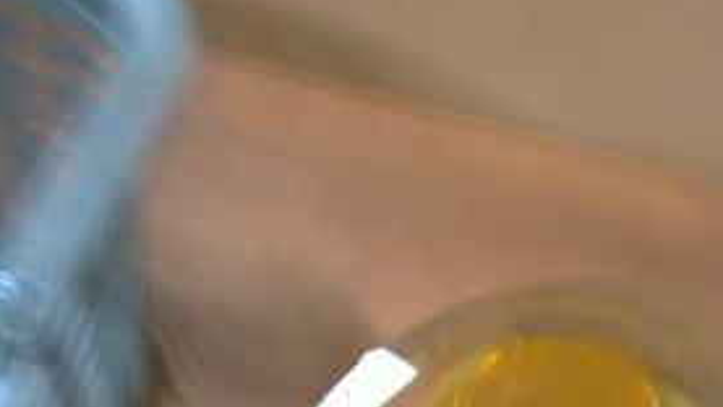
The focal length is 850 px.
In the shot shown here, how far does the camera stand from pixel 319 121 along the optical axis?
2.206 feet

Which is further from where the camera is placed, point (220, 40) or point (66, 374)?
point (220, 40)

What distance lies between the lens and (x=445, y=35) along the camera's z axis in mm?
620

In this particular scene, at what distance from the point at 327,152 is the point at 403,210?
0.242 ft

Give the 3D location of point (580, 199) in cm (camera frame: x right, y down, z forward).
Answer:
(17.0, -0.4, 64.4)

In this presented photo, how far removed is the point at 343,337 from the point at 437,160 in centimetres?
16.7

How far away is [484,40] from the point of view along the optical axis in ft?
2.014

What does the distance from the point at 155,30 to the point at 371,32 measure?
340 millimetres

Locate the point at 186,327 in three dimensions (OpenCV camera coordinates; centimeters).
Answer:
(-10.8, 8.0, 56.9)

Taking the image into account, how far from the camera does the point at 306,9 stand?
63.9 cm

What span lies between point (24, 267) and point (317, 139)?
411 mm

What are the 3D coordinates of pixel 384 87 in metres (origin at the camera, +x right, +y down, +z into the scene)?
(0.021, -0.091, 0.681)

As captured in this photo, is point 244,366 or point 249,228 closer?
point 244,366

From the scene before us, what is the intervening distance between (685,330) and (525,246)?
13.2 cm

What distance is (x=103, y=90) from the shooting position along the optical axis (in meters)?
0.300

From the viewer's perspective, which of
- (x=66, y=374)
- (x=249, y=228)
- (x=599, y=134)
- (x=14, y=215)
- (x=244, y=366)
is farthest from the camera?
(x=599, y=134)

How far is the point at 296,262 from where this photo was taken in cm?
60.0

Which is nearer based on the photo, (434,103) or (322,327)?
(322,327)

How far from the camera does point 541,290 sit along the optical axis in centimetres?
59.5

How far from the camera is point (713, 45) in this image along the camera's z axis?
55.3cm

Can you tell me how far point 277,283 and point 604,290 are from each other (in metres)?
0.230

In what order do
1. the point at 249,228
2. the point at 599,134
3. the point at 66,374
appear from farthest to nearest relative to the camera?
the point at 599,134, the point at 249,228, the point at 66,374

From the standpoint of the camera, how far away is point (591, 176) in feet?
2.162
